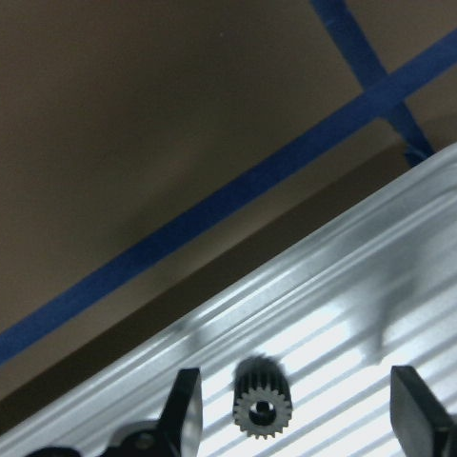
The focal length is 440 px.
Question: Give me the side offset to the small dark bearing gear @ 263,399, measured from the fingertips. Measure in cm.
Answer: 1.1 cm left, approximately.

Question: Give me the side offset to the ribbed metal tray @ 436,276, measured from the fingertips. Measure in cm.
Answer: 5.2 cm right, approximately.

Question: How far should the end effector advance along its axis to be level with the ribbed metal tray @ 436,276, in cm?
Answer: 0.7 cm.

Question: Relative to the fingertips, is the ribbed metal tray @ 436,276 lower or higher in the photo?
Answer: The ribbed metal tray @ 436,276 is higher in the photo.

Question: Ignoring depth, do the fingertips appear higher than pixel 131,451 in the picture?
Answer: Yes.

